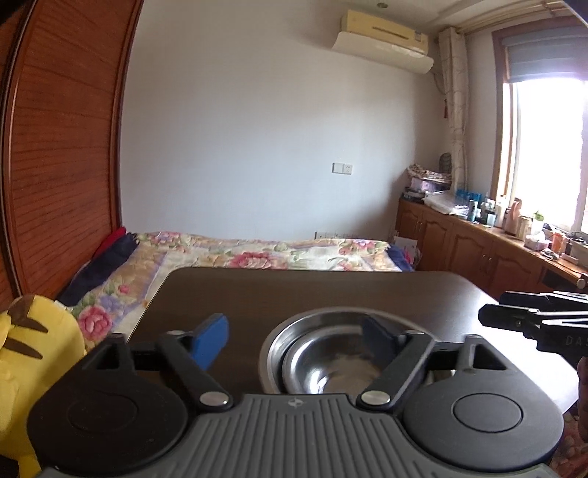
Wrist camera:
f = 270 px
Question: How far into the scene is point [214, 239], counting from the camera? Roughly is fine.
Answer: Point [214, 239] sits about 57 inches away.

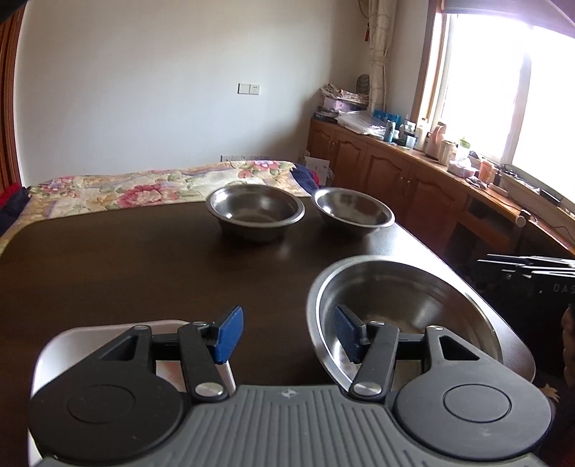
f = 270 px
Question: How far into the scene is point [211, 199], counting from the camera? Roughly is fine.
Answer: Point [211, 199] sits about 13 inches away.

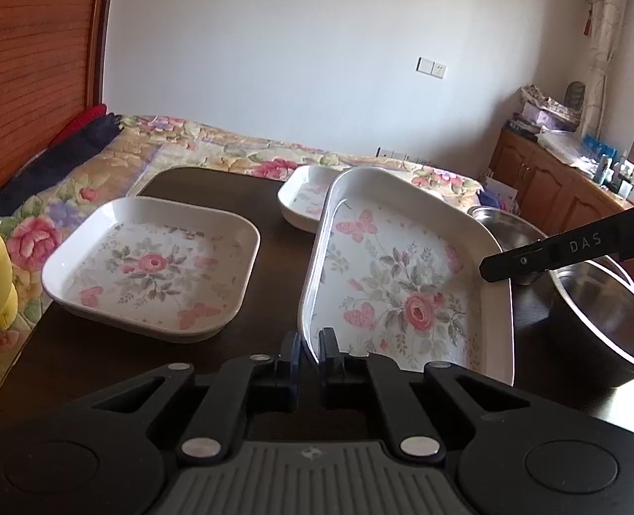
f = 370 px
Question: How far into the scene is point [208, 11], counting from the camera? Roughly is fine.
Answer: Point [208, 11] sits about 63 inches away.

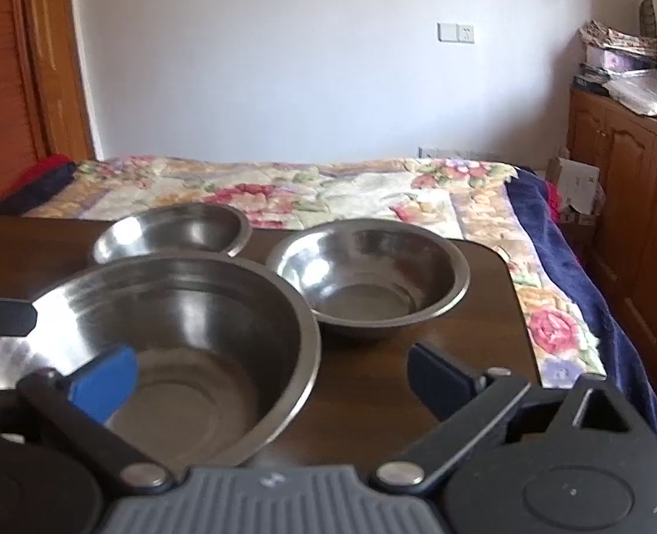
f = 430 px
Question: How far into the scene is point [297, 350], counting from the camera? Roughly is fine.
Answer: Point [297, 350] sits about 7 inches away.

